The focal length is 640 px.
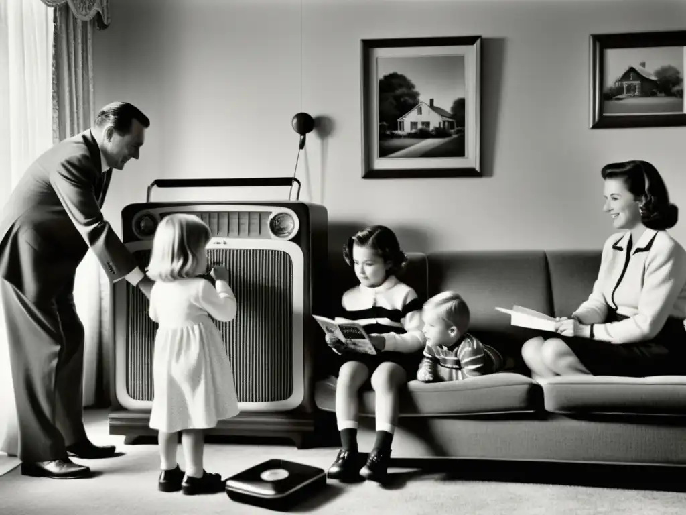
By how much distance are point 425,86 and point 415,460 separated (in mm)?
1443

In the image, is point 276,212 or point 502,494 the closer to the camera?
point 502,494

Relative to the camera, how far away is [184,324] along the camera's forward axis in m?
1.75

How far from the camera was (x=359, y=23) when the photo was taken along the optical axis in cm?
262

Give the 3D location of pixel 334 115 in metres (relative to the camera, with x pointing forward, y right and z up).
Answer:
(2.63, -0.03, 0.59)

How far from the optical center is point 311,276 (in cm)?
219

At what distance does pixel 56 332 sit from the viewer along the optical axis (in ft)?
6.31

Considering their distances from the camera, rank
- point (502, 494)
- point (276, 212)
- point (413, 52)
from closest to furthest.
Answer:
point (502, 494) < point (276, 212) < point (413, 52)

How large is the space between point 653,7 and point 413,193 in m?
1.17

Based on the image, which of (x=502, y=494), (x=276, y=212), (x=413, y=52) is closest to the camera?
(x=502, y=494)

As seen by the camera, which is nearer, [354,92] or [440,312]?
[440,312]

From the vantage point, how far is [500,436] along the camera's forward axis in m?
1.85

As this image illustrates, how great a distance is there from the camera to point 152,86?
2693 mm

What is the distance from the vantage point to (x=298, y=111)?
2.65m

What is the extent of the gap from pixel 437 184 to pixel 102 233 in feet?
4.39

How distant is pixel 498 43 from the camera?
2.56 meters

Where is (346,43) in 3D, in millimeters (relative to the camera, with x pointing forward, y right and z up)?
(2619, 15, 873)

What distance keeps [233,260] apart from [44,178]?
0.64 m

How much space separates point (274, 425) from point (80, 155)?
1069mm

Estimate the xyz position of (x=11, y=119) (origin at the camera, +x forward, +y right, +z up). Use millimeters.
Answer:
(2115, -1097, 457)

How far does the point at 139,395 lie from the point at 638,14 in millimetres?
2360

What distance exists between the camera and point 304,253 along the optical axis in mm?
2172

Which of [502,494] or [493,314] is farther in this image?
[493,314]
